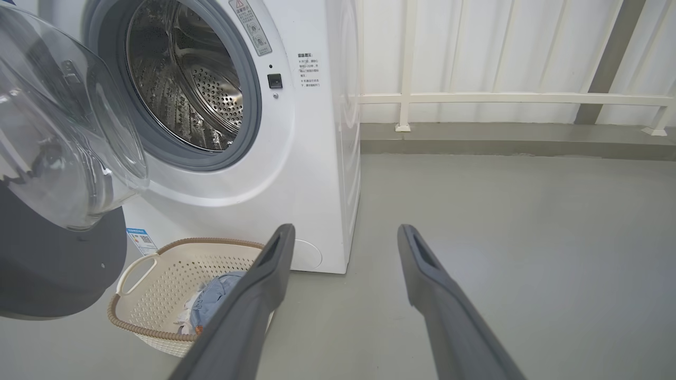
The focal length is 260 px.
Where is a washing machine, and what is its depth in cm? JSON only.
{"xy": [273, 87], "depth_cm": 41.1}
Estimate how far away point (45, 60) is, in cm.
28.1
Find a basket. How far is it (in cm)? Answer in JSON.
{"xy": [193, 260], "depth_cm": 60.5}
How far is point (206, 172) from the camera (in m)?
0.534
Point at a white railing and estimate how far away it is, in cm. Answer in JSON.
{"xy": [404, 98], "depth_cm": 113.9}
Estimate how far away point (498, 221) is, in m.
0.751
